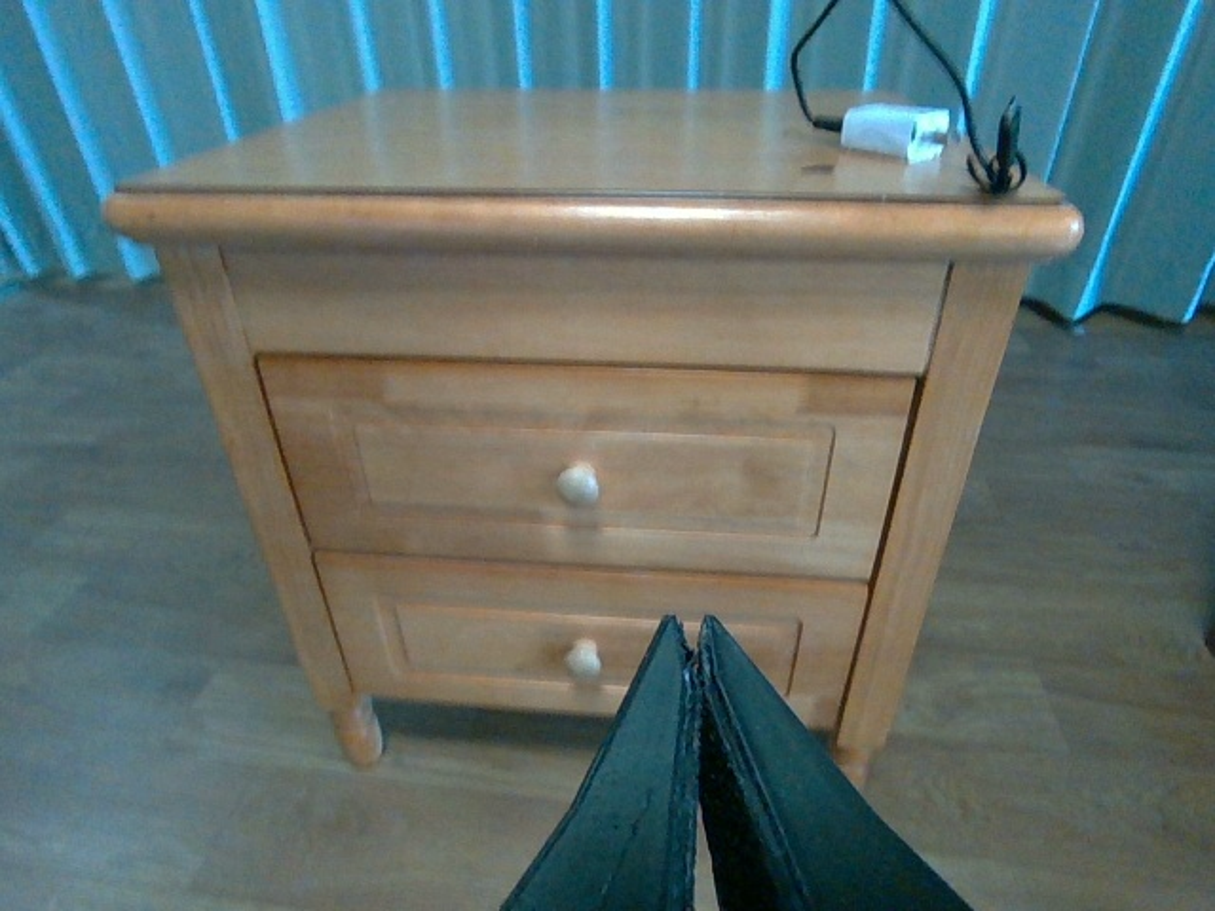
**Question:** What is the real-world size of the uppermost wide honey-coloured wooden drawer seen at column 803, row 314 at its longest in m? Round it.
**Answer:** Approx. 0.37 m

**Question:** Can you estimate how wide the uppermost wide honey-coloured wooden drawer seen at column 803, row 314 actually is in m? Round it.
**Answer:** Approx. 0.06 m

**Question:** Distance, the round knob seen at column 576, row 483 to the uppermost wide honey-coloured wooden drawer seen at column 803, row 314 in m? Round it.
**Answer:** Approx. 0.16 m

